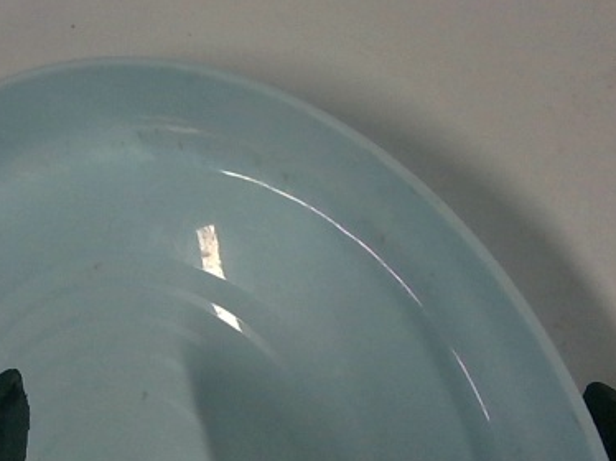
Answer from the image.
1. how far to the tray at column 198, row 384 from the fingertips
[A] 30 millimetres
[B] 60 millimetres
A
